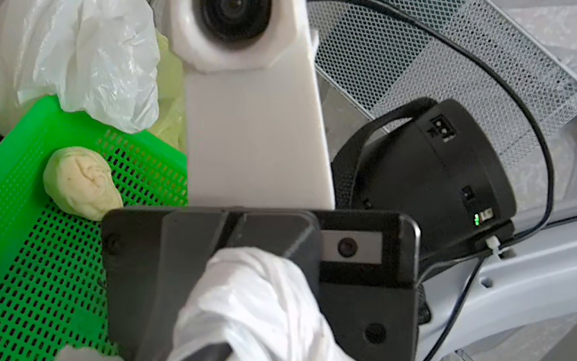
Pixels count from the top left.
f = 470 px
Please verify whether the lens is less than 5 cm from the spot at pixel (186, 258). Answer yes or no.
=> No.
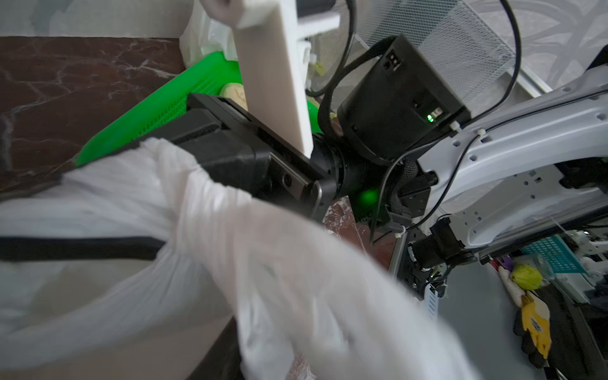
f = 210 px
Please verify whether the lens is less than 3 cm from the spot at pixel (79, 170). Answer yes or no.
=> No.
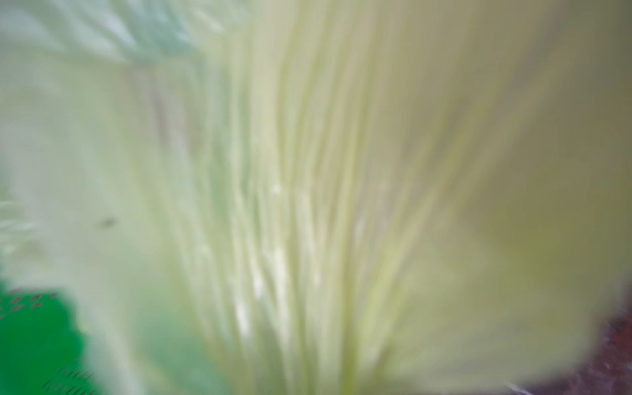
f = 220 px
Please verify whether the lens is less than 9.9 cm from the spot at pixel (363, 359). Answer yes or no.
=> No.
